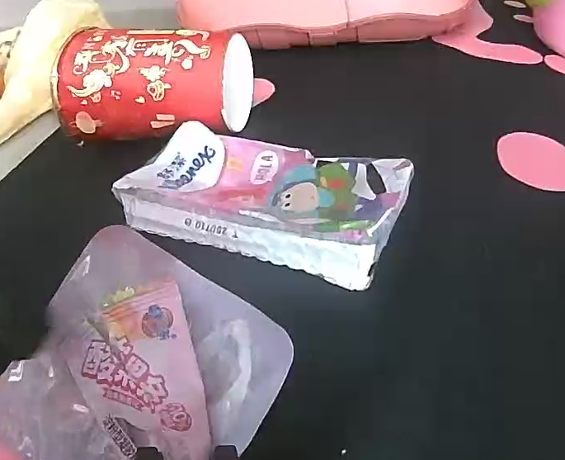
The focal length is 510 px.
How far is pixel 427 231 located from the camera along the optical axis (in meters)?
0.176

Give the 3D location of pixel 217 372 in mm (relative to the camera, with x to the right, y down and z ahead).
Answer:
(-17, 37, 129)

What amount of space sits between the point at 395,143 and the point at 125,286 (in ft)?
0.452

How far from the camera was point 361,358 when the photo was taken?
0.139 meters

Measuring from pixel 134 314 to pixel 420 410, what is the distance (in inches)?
3.23

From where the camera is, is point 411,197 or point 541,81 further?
point 541,81

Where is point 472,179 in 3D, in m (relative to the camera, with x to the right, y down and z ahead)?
(0.077, -0.023, 0.196)

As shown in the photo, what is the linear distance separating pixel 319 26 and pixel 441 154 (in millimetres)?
143

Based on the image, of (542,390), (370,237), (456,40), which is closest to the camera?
(542,390)

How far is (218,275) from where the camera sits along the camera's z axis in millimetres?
169

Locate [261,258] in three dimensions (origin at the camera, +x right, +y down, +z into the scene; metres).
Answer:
(-0.007, 0.009, 0.169)

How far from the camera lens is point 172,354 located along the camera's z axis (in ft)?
0.421

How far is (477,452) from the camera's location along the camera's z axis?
11.2cm

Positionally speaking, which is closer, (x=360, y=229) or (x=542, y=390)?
(x=542, y=390)

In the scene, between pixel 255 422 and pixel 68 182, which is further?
pixel 68 182

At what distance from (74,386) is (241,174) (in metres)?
0.116

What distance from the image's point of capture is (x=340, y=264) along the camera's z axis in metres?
0.157

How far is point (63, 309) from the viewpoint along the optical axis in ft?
0.452

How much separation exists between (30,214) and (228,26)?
181 mm

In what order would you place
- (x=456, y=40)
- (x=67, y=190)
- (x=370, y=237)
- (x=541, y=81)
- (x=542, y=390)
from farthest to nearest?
(x=456, y=40) → (x=541, y=81) → (x=67, y=190) → (x=370, y=237) → (x=542, y=390)

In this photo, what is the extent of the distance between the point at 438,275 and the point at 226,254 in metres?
0.072

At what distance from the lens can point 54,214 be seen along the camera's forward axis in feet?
0.724

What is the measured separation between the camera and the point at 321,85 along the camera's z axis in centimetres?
27.7
